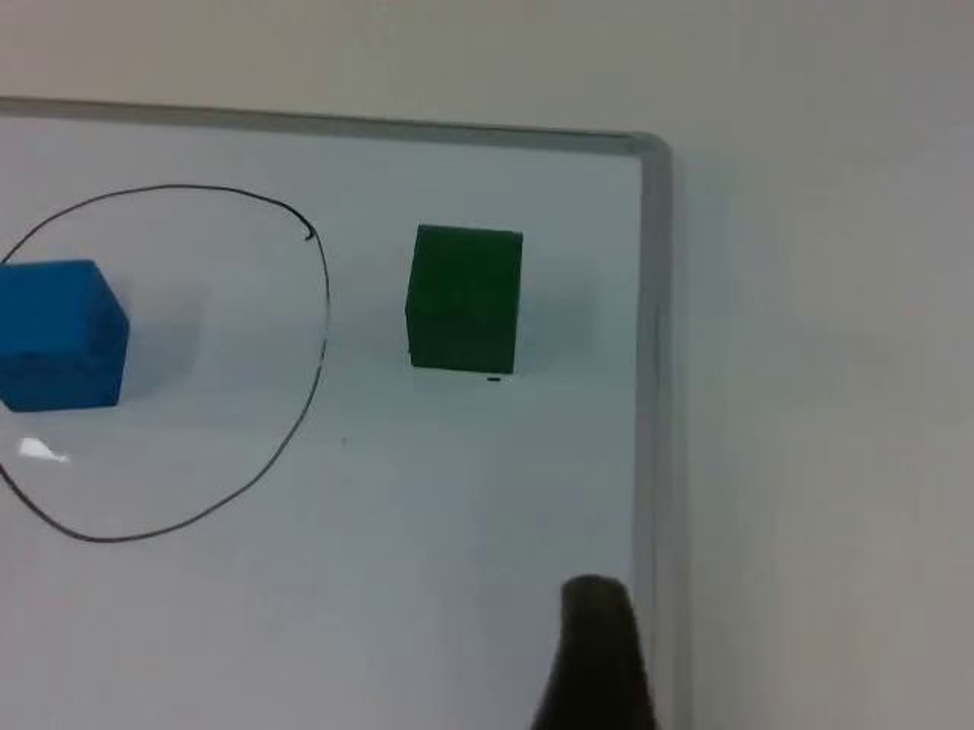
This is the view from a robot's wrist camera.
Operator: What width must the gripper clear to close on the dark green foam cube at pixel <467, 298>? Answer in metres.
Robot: 0.051 m
